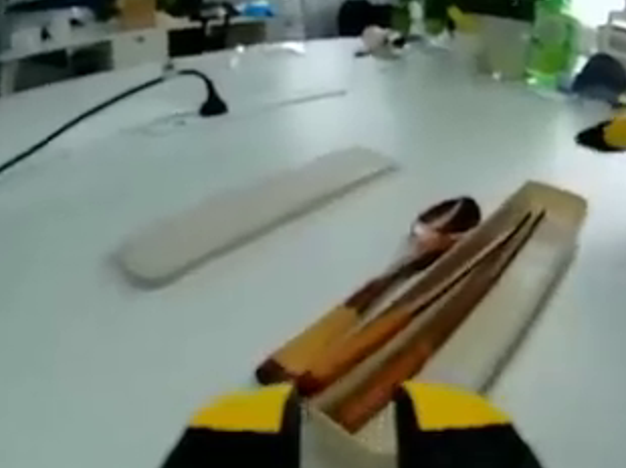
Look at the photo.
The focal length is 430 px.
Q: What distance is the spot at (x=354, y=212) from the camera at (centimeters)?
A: About 29.3 centimeters.
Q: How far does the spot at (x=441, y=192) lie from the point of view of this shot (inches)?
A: Roughly 12.5 inches.
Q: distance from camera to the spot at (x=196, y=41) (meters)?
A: Maybe 2.758 meters.
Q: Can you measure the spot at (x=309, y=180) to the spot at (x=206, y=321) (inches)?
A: approx 6.5 inches
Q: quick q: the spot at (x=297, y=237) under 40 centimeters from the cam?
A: Yes.
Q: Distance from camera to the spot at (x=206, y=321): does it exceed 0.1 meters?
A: Yes.
